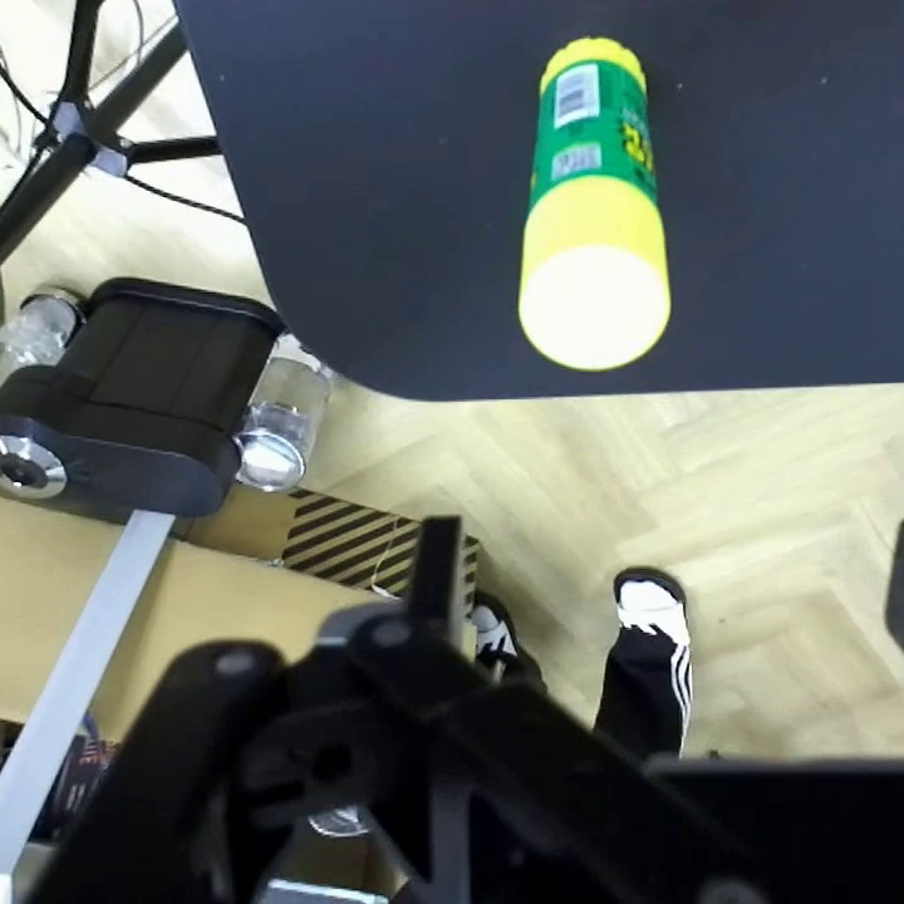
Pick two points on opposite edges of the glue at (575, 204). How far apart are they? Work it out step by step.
Physical span ~ 2.9 cm
Edge pixels: (529, 204), (657, 204)
Apparent span = 657 - 529 = 128 px
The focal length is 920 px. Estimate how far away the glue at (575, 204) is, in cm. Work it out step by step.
Depth = focal length * physical span / apparent span = 920 * 2.9 / 128 = 20.8 cm
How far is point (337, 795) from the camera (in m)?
0.12
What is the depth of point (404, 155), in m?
0.29
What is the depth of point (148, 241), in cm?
117.6
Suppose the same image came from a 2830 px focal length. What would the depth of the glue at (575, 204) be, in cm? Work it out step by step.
Depth = focal length * physical span / apparent span = 2830 * 2.9 / 128 = 64.1 cm
